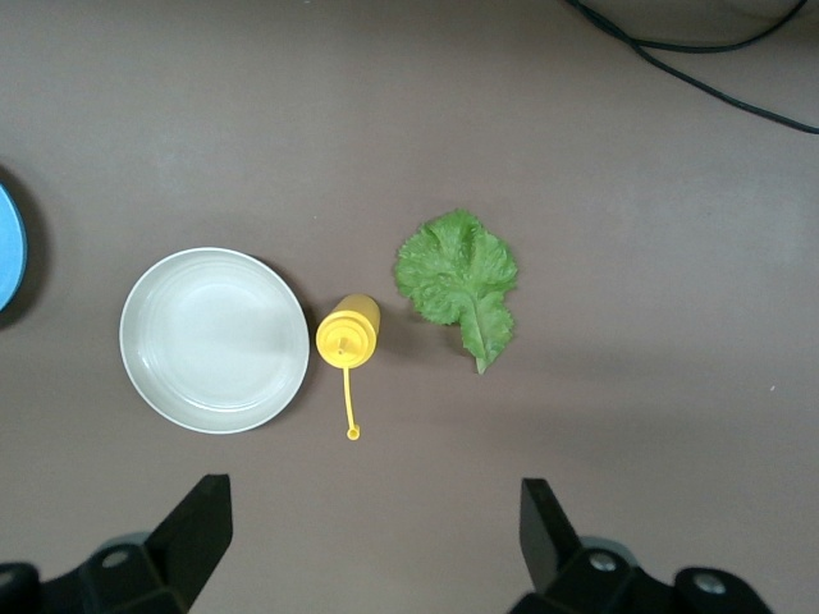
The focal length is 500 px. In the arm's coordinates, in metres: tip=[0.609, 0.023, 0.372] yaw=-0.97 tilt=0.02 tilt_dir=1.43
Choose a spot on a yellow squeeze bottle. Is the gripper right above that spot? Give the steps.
Yellow squeeze bottle: pixel (348, 331)
Going straight down, the gripper lands at: (403, 327)
Offset right in the picture ≈ -0.039 m
Offset up in the picture ≈ 0.019 m
Picture right, in the arm's axes = (cos(yaw), sin(yaw)) = (cos(-0.97), sin(-0.97)) = (0.565, -0.825)
Picture up, in the arm's axes = (-sin(yaw), cos(yaw)) = (0.825, 0.565)
Move = offset right × picture right + offset up × picture up = -0.039 × (0.565, -0.825) + 0.019 × (0.825, 0.565) = (-0.006, 0.043) m
Target = tip + move = (0.609, 0.023) + (-0.006, 0.043) = (0.603, 0.066) m
Distance to move = √((-0.006)² + 0.043²) = 0.043 m
Lined up (within 0.02 m)? 0.043 ≥ 0.02, so no
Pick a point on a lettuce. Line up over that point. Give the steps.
Lettuce: pixel (456, 271)
Going straight down, the gripper lands at: (403, 327)
Offset right in the picture ≈ 0.056 m
Offset up in the picture ≈ 0.060 m
Picture right, in the arm's axes = (cos(yaw), sin(yaw)) = (cos(-0.97), sin(-0.97)) = (0.565, -0.825)
Picture up, in the arm's axes = (-sin(yaw), cos(yaw)) = (0.825, 0.565)
Move = offset right × picture right + offset up × picture up = 0.056 × (0.565, -0.825) + 0.060 × (0.825, 0.565) = (0.081, -0.012) m
Target = tip + move = (0.609, 0.023) + (0.081, -0.012) = (0.690, 0.011) m
Distance to move = √(0.081² + (-0.012)²) = 0.082 m
Lined up to begin with (within 0.02 m)? 0.082 ≥ 0.02, so no
